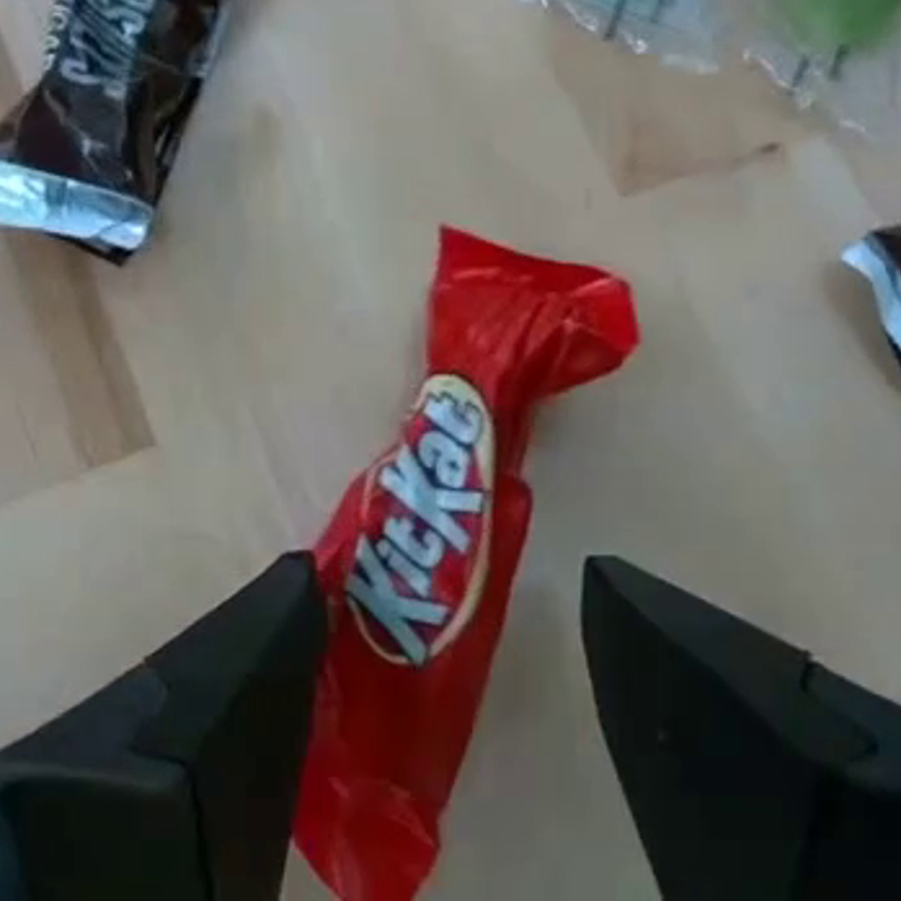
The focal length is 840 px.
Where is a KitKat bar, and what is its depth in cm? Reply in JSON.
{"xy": [422, 553], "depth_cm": 9.7}
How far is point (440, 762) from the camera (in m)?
0.10
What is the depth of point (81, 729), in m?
0.06
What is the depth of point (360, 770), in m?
0.10
